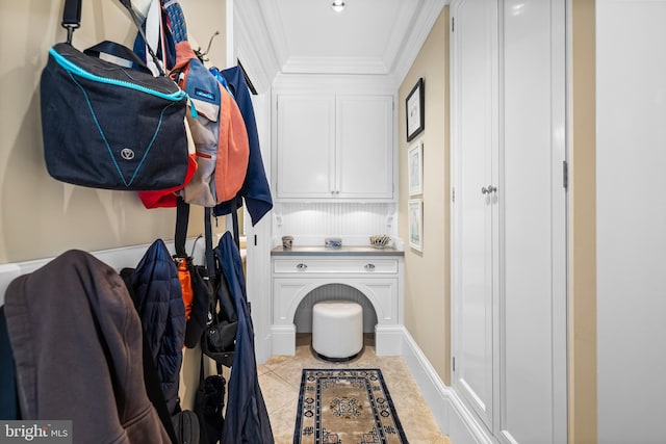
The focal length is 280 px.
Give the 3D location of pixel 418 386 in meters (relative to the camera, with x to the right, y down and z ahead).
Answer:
(0.64, 1.22, 2.09)

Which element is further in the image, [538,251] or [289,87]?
[289,87]

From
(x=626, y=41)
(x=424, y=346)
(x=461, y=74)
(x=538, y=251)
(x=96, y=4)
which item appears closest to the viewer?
(x=96, y=4)

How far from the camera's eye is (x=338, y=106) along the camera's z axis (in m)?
2.79

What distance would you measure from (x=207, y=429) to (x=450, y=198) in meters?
1.62

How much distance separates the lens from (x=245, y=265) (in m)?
2.43

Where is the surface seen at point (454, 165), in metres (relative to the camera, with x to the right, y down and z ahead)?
(0.71, -0.33, 1.63)

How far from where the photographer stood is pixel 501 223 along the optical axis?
1201 mm

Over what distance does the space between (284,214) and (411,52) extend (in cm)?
193

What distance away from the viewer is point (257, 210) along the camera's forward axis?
1090 millimetres

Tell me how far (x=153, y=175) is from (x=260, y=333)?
2168mm

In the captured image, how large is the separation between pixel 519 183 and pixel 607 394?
71 cm

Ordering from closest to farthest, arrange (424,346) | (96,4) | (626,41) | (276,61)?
(96,4) < (626,41) < (424,346) < (276,61)

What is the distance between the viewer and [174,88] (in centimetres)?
59

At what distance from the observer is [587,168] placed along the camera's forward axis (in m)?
0.84

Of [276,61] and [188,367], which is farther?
[276,61]

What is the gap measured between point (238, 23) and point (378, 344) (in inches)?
108

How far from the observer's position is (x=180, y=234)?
838 millimetres

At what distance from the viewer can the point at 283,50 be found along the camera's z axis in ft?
8.08

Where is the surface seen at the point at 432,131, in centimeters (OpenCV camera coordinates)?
(68, -62, 193)

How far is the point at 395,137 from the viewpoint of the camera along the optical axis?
2.81m

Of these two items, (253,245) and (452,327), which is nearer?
(452,327)

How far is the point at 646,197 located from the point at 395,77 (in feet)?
7.78
